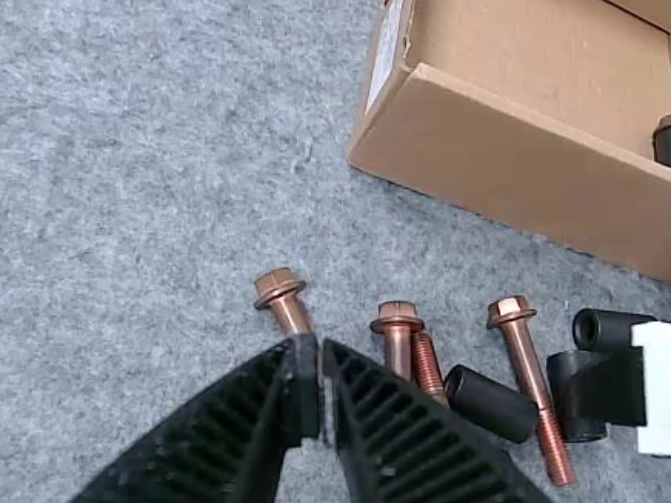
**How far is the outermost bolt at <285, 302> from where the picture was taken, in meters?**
0.254 m

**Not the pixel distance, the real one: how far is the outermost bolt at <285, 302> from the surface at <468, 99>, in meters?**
0.097 m

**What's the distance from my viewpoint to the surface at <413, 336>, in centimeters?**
26.6 cm

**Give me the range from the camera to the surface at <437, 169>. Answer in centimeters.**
28.8 cm

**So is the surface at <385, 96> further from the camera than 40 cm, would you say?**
no

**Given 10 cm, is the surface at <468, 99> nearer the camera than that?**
no

